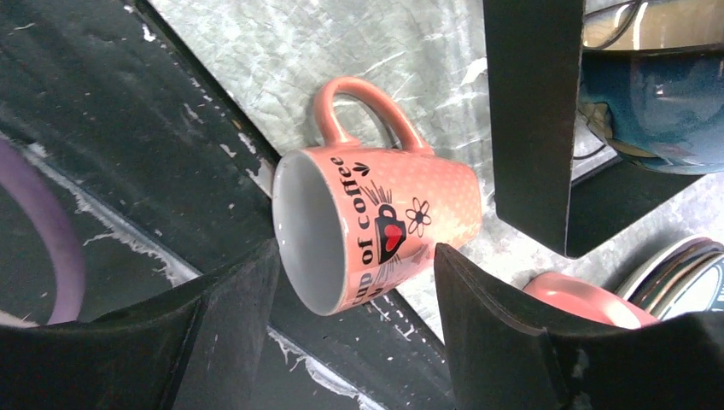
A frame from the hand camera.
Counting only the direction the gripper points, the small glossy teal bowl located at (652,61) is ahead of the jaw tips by 1.8 inches.
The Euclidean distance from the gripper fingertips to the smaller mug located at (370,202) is 1.0 inches.
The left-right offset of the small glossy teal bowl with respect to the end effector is 4.4 inches right.
